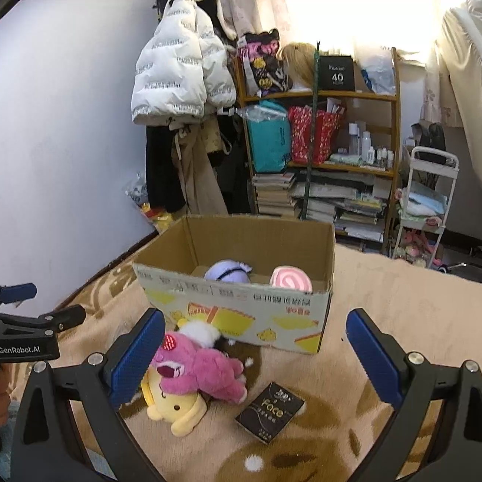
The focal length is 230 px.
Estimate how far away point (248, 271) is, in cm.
39.7
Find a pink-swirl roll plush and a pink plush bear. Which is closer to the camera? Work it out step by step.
Pink-swirl roll plush: at (286, 277), depth: about 30.1 cm
Pink plush bear: at (187, 363), depth: about 20.3 cm
Comparison: 20.3 < 30.1
Answer: pink plush bear
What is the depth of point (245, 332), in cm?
26.6
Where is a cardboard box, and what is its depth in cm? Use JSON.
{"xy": [257, 313], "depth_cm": 23.8}
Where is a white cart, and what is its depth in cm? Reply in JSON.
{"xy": [416, 164], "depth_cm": 60.1}
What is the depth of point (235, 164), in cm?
117.3
